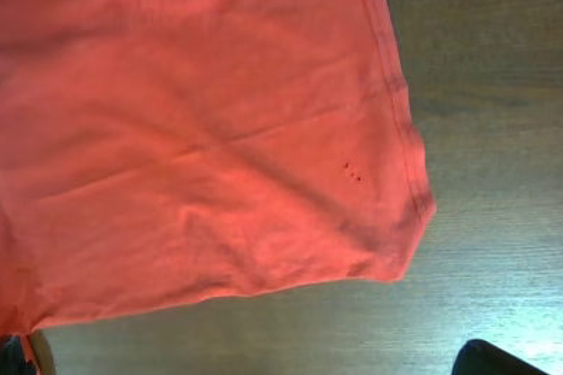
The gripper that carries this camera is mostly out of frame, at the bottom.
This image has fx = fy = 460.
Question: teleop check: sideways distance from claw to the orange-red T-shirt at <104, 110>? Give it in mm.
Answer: 111 mm left

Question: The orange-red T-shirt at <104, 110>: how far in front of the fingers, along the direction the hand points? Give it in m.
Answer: Approx. 0.293 m

